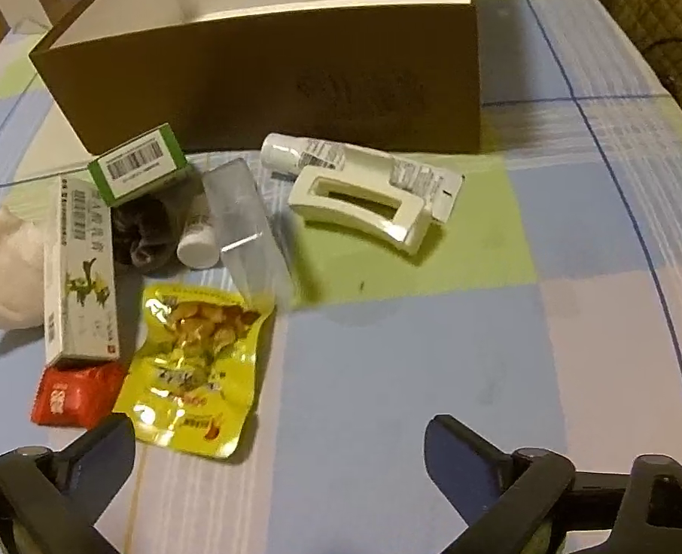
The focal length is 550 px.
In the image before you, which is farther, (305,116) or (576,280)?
(305,116)

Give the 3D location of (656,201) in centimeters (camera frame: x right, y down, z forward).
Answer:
(21.3, -5.1, 33.6)

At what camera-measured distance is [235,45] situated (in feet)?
1.14

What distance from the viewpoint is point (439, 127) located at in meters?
0.38

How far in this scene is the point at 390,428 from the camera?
278mm

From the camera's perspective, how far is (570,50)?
1.470 feet

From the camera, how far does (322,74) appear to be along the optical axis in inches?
14.04

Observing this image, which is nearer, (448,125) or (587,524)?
(587,524)

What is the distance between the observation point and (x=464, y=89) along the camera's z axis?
34.5 cm

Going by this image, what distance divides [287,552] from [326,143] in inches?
10.62

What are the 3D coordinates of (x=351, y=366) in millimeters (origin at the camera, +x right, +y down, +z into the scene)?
(6, 48, 304)

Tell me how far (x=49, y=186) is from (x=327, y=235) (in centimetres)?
28.2

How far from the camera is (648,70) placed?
0.42 metres

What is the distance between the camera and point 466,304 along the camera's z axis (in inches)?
12.45

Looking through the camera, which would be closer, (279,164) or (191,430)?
(191,430)

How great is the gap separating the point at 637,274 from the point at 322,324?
0.634 ft

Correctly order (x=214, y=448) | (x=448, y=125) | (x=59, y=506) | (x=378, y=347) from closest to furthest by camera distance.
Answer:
(x=59, y=506) → (x=214, y=448) → (x=378, y=347) → (x=448, y=125)

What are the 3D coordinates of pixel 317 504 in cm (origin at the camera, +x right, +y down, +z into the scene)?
(-1.0, 11.1, 25.9)

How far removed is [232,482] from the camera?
273mm

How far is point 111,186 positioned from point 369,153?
0.16 m

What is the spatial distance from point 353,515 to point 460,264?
0.522ft

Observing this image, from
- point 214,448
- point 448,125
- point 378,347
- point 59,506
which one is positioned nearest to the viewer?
point 59,506

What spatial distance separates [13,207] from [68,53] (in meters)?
0.17
